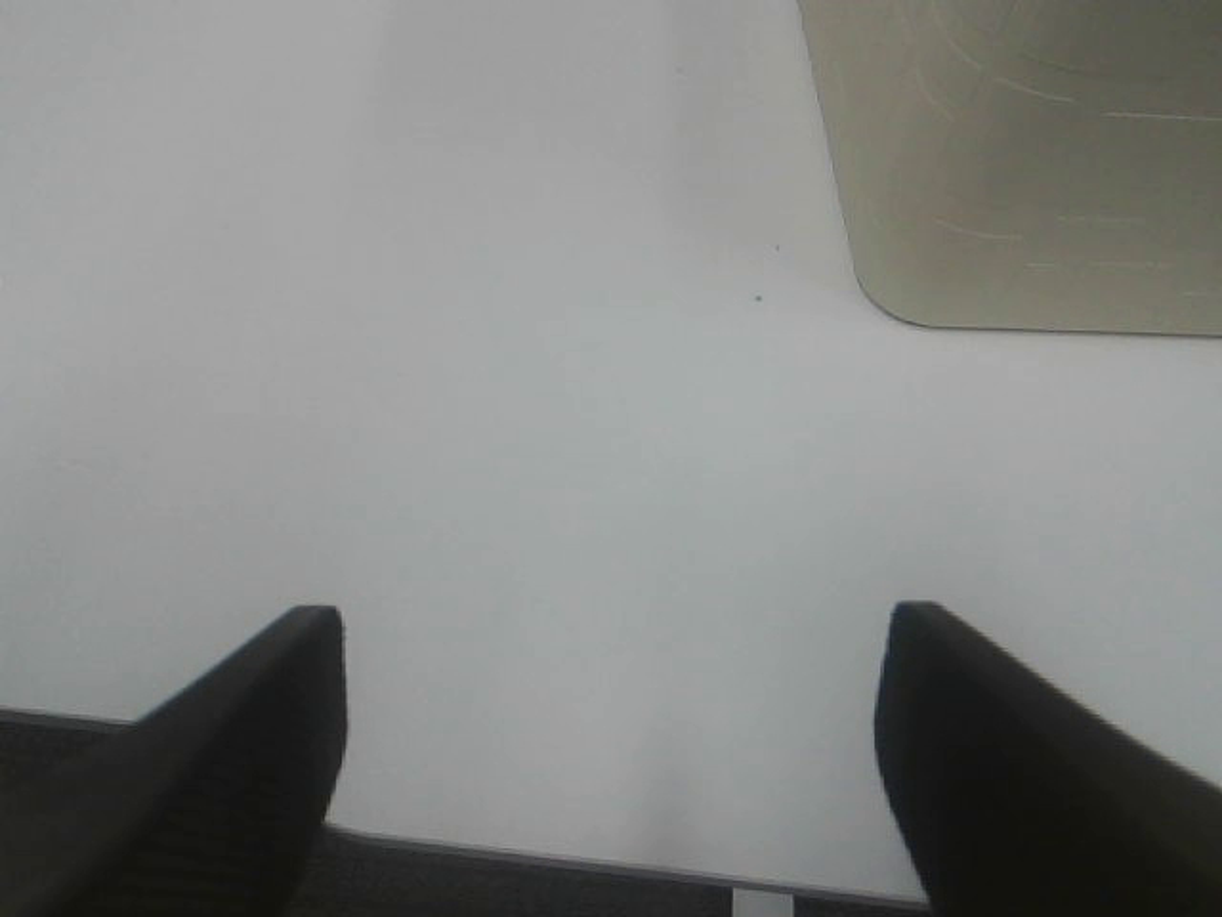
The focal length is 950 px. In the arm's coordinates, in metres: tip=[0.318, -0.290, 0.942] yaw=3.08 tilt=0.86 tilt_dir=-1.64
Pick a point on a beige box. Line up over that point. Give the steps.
Beige box: at (1032, 153)
Where the gripper would land: (583, 839)
Error right in the image ≈ 0.153 m
Error up in the image ≈ 0.214 m
Image right, in the arm's axes = (cos(yaw), sin(yaw)) = (cos(3.08), sin(3.08)) = (-0.998, 0.062)
Image up, in the arm's axes = (-sin(yaw), cos(yaw)) = (-0.062, -0.998)
Move = error right × image right + error up × image up = 0.153 × (-0.998, 0.062) + 0.214 × (-0.062, -0.998) = (-0.166, -0.204) m
Target = tip + move = (0.318, -0.290) + (-0.166, -0.204) = (0.152, -0.494) m
Length of the move = √((-0.166)² + (-0.204)²) = 0.263 m
Lined up before the move (within 0.02 m)? 0.263 ≥ 0.02, so no
